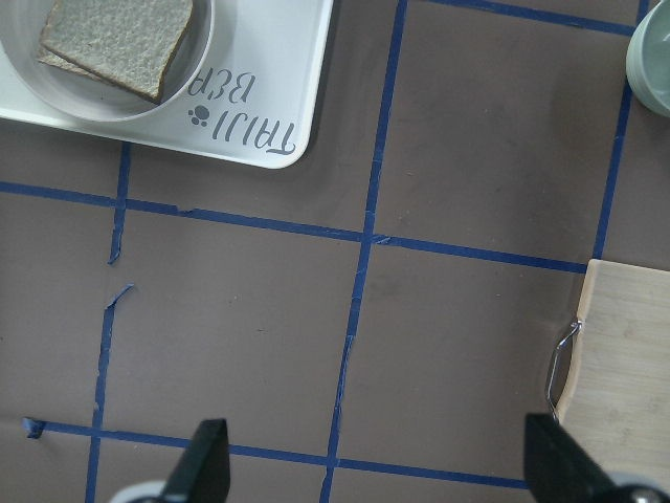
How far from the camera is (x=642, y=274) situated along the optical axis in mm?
485

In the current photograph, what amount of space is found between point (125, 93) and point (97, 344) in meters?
0.247

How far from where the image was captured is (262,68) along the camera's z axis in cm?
46.7

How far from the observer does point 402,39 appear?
468mm

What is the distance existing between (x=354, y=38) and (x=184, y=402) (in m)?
0.400

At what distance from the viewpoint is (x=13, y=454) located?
0.499 metres

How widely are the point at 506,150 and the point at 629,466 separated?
0.353 meters

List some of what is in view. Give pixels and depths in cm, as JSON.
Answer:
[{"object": "bread", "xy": [116, 31], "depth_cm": 42.4}]

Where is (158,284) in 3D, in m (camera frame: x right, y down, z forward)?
(-0.177, 0.033, 0.484)

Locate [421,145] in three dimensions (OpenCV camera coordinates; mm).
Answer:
(83, -105, 479)

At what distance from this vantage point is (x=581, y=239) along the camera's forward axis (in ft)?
1.618

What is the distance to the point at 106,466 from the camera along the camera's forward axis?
0.503 meters

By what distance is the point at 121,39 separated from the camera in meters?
0.425

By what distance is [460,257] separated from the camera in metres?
0.492

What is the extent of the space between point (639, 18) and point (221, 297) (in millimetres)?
494

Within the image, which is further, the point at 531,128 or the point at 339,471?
the point at 339,471
